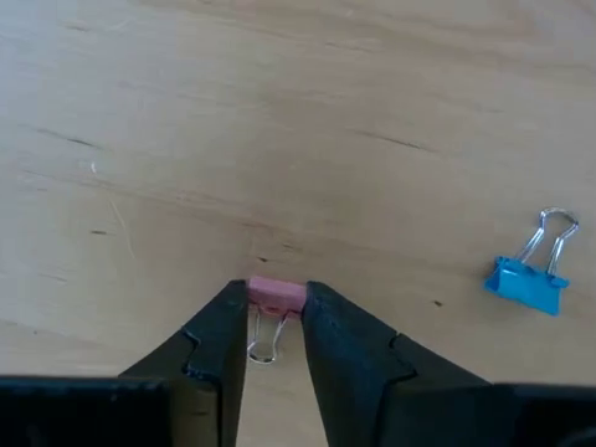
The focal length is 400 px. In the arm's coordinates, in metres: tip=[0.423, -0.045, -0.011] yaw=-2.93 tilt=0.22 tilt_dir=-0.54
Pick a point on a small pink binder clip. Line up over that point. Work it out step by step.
Small pink binder clip: pixel (275, 296)
Going straight down, the gripper lands at: (276, 297)
Error right in the picture ≈ -0.001 m
Error up in the picture ≈ 0.001 m
Picture right, in the arm's axes = (cos(yaw), sin(yaw)) = (cos(-2.93), sin(-2.93)) = (-0.978, -0.210)
Picture up, in the arm's axes = (-sin(yaw), cos(yaw)) = (0.210, -0.978)
Move = error right × picture right + error up × picture up = -0.001 × (-0.978, -0.210) + 0.001 × (0.210, -0.978) = (0.001, -0.001) m
Target = tip + move = (0.423, -0.045) + (0.001, -0.001) = (0.424, -0.046) m
Length of the move = √(0.001² + (-0.001)²) = 0.001 m
Lined up before moving (within 0.02 m)? 0.001 < 0.02, so yes
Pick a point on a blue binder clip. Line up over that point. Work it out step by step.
Blue binder clip: pixel (529, 276)
Going straight down, the gripper lands at: (276, 297)
Error right in the picture ≈ 0.060 m
Error up in the picture ≈ 0.010 m
Picture right, in the arm's axes = (cos(yaw), sin(yaw)) = (cos(-2.93), sin(-2.93)) = (-0.978, -0.210)
Picture up, in the arm's axes = (-sin(yaw), cos(yaw)) = (0.210, -0.978)
Move = error right × picture right + error up × picture up = 0.060 × (-0.978, -0.210) + 0.010 × (0.210, -0.978) = (-0.057, -0.022) m
Target = tip + move = (0.423, -0.045) + (-0.057, -0.022) = (0.366, -0.067) m
Length of the move = √((-0.057)² + (-0.022)²) = 0.061 m
Lined up before moving (within 0.02 m)? 0.061 ≥ 0.02, so no
